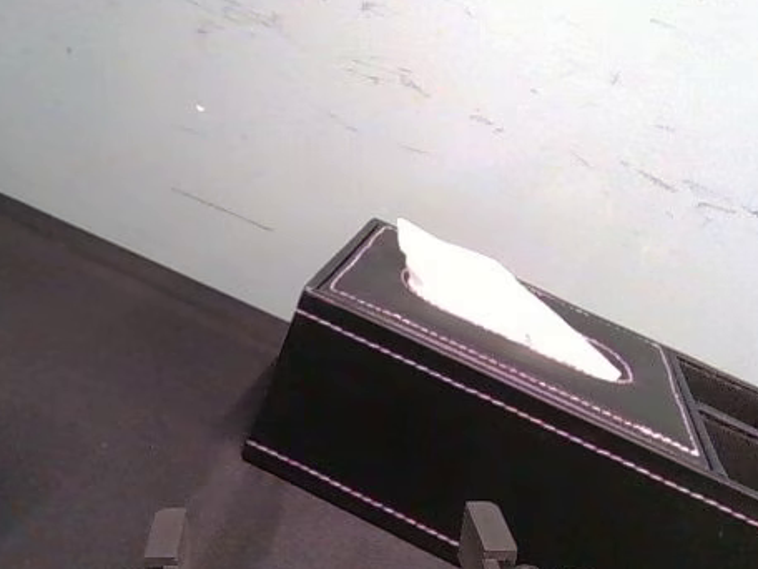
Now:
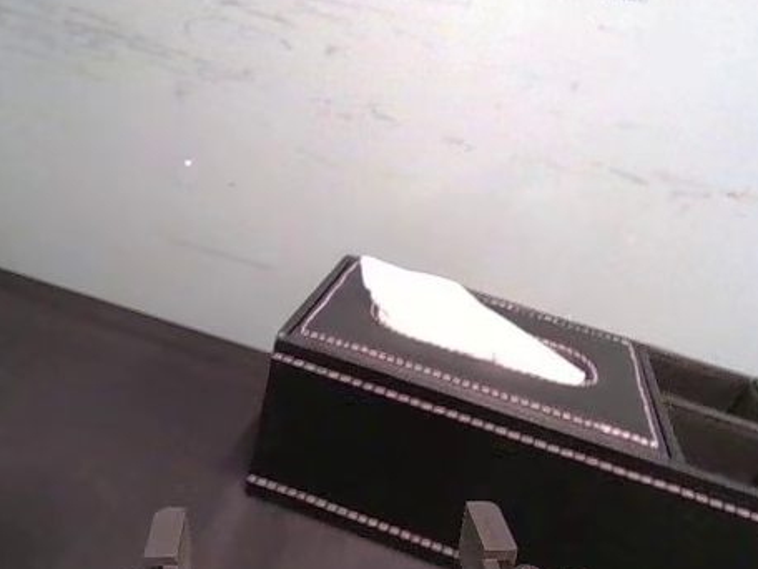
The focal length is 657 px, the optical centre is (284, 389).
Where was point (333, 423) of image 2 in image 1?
[351, 392]
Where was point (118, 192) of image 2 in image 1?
[122, 130]
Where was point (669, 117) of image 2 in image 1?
[707, 123]
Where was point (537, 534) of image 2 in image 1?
[553, 535]
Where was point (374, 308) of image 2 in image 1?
[406, 275]
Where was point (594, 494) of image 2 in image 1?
[623, 499]
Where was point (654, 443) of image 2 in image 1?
[694, 452]
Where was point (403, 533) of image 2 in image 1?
[406, 518]
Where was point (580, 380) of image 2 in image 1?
[616, 377]
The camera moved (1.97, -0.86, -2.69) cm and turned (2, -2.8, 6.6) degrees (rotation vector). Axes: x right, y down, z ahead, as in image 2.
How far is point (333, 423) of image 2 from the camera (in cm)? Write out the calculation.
In image 1: (351, 392)
Lens distortion: small
With the camera's turn undone = (351, 392) rotated by (-2, 2.8, -6.6) degrees = (385, 405)
Parallax in x = 385 - 333 = 52 px
Pixels from centre = 385 - 284 = 101 px
Depth = (focal length * move right - pixels from centre * move ahead) / parallax = (657 * 1.97 - 101 * (-2.69)) / 52 = (1294.29 - (-271.69)) / 52 = 1565.98 / 52 = 30.1 cm
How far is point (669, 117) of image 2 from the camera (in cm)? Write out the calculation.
In image 1: (707, 123)
Lens distortion: small
With the camera's turn undone = (707, 123) rotated by (-2, 2.8, -6.6) degrees = (714, 92)
Parallax in x = 714 - 669 = 45 px
Pixels from centre = 714 - 284 = 430 px
Depth = (focal length * move right - pixels from centre * move ahead) / parallax = (657 * 1.97 - 430 * (-2.69)) / 45 = (1294.29 - (-1156.7)) / 45 = 2450.99 / 45 = 54.5 cm
